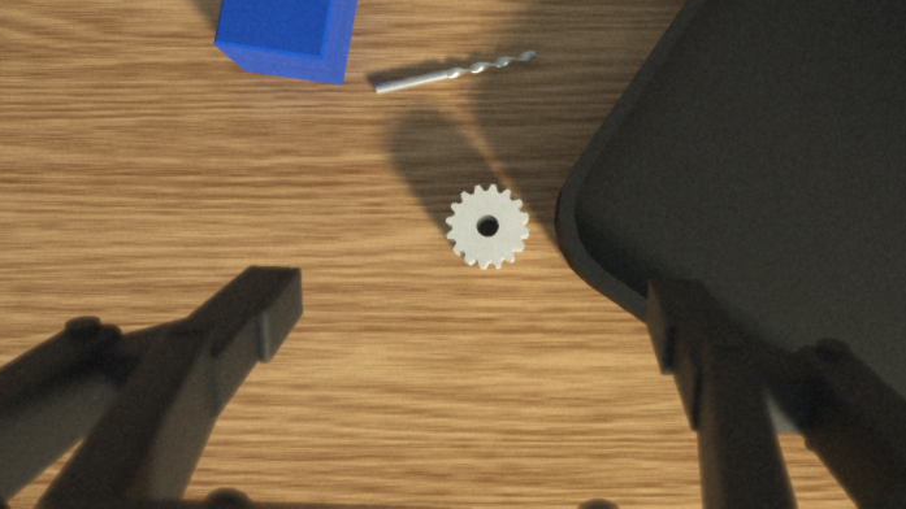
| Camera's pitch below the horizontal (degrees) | 85° |
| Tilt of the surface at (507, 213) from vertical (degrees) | 90° |
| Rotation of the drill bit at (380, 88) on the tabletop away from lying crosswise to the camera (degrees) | 13° |
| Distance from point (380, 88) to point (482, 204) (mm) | 63 millimetres |
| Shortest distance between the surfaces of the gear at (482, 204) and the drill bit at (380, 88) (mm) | 45 millimetres |
